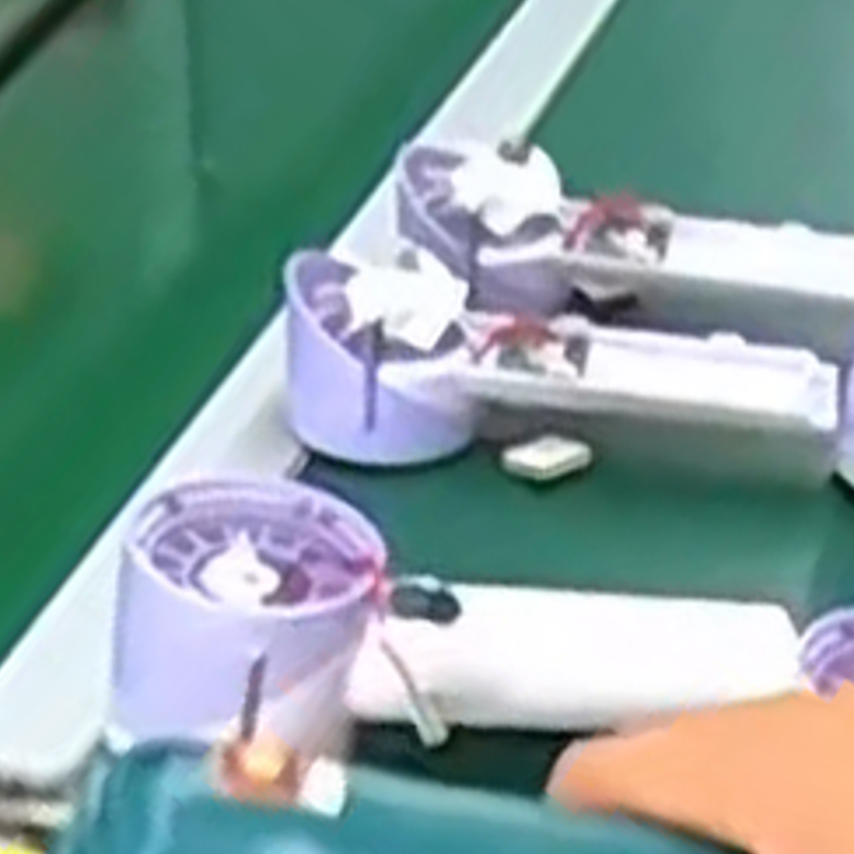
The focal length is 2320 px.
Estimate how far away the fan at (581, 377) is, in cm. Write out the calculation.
Edge pixels: (286, 346), (835, 439)
Actual size ~ 17.9 cm
Size in pixels = sqrt((835 - 286)**2 + (439 - 346)**2) = 557 px
Distance = focal length * actual size / size in pixels = 2320 * 17.9 / 557 = 74.6 cm
